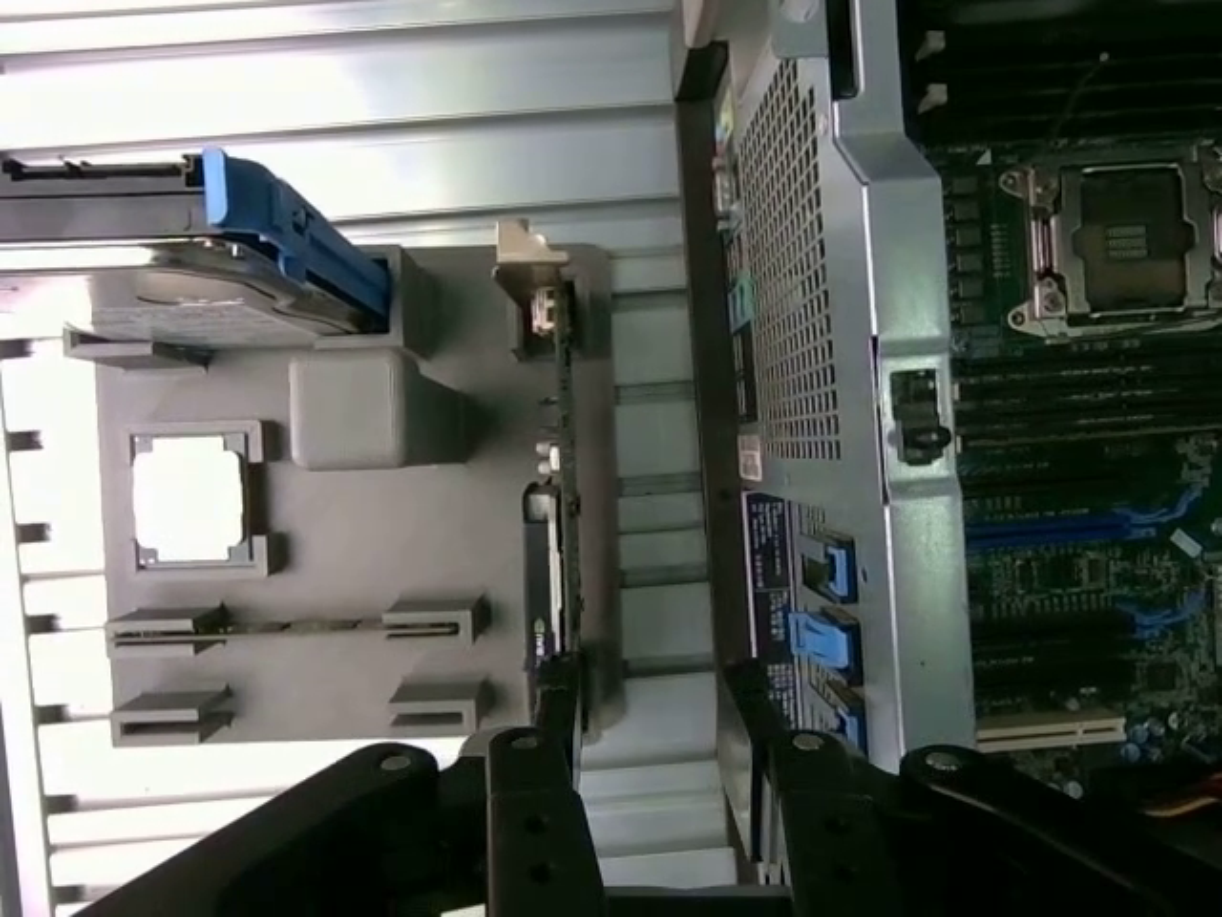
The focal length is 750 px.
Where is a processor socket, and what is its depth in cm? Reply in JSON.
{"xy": [1121, 234], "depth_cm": 30.2}
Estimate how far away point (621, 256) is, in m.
0.32
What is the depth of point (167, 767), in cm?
32.8
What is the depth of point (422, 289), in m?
0.30
